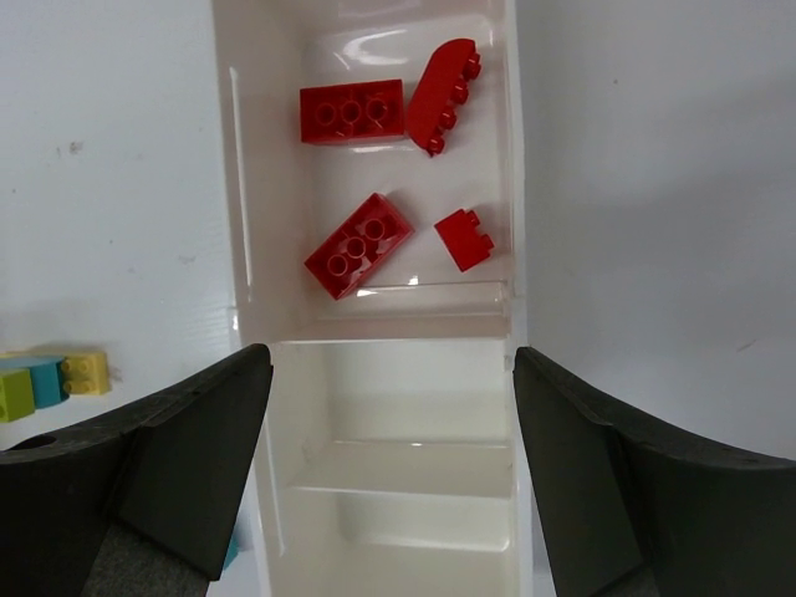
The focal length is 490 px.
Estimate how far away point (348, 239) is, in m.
0.297
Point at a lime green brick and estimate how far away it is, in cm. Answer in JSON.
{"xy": [15, 379], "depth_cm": 31.9}
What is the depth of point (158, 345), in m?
0.361
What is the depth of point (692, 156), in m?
0.276
